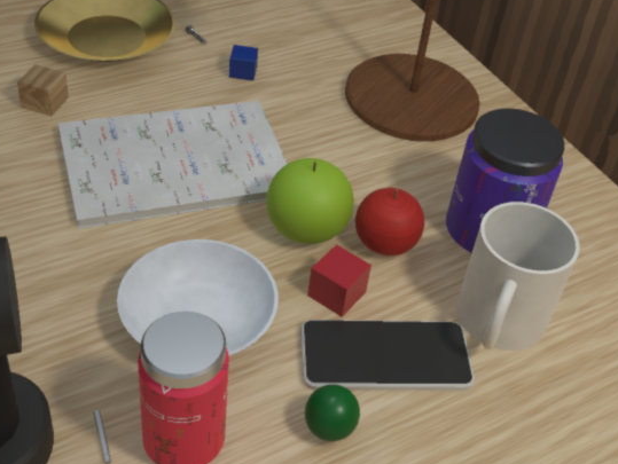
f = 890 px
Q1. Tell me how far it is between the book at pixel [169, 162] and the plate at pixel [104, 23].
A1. 270 mm

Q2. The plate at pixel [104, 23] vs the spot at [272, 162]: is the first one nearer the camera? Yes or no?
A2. No

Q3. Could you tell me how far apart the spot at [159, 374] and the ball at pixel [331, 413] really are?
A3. 146 mm

